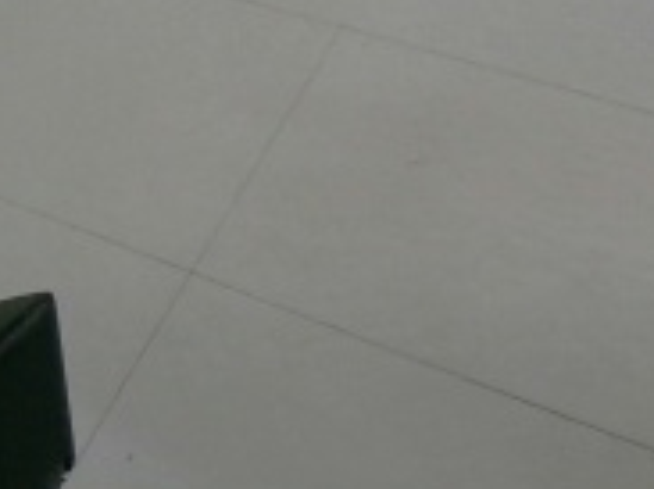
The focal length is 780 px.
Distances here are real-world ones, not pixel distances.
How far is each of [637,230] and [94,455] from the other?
0.146 metres

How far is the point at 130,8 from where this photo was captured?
25.7 centimetres

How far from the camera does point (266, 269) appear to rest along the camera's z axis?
0.670 ft

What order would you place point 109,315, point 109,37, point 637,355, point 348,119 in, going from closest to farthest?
point 637,355
point 109,315
point 348,119
point 109,37

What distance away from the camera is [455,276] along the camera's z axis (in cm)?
19.7

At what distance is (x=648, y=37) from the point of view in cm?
22.8

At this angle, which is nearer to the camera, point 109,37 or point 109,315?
point 109,315

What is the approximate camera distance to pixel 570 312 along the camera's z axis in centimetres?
18.8

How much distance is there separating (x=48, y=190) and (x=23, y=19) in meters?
0.070

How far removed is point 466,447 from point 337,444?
30 mm

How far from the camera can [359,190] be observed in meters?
0.213

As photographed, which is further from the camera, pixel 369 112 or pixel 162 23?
pixel 162 23

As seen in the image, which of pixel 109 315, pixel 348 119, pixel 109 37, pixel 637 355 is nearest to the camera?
pixel 637 355

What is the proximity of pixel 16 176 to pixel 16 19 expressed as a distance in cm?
6.3

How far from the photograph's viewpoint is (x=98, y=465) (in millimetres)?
183

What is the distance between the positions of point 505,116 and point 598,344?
7.2 centimetres

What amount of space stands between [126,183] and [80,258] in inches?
1.00

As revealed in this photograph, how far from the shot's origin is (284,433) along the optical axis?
0.181 meters

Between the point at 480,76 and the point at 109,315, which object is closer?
the point at 109,315

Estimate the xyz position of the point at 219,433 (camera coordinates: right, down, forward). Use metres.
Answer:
(-0.025, 0.045, 0.183)

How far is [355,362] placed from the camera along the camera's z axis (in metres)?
0.188

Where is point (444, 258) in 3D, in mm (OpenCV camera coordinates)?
(31, 4, 200)

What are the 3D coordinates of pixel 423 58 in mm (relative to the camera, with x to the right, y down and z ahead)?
(29, -55, 233)
